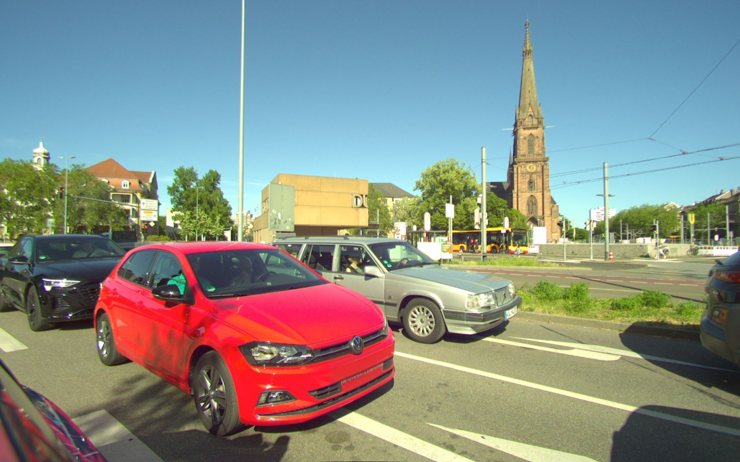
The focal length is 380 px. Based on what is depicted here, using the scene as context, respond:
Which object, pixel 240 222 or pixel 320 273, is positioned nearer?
pixel 320 273

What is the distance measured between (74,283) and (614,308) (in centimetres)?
968

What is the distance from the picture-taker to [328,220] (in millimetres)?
37758

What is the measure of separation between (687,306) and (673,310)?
1.38 feet

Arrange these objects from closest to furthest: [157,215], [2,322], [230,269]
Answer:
[230,269] < [2,322] < [157,215]

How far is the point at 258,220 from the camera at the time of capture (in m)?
51.0

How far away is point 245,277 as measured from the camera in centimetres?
463

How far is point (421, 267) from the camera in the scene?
19.7ft

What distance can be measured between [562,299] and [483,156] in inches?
666

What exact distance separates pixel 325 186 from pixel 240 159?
2303cm

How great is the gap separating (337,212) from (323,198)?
197 centimetres

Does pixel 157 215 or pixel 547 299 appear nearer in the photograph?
pixel 547 299

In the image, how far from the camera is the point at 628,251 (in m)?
39.4

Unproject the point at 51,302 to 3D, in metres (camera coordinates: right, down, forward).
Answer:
(-5.01, 1.14, 6.15)

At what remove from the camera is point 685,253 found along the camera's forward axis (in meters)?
39.7

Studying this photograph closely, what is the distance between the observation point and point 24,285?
664 centimetres

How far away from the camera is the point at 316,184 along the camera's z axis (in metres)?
37.4

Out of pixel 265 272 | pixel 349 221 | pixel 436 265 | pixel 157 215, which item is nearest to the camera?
pixel 265 272

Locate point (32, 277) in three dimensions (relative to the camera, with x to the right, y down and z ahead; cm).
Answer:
(-539, 75, 625)

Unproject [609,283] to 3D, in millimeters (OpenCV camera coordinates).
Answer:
(8331, 1764, 13032)

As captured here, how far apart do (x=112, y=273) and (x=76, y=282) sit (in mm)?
2361

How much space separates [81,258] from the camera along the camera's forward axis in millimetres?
7356

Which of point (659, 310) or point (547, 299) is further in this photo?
point (547, 299)
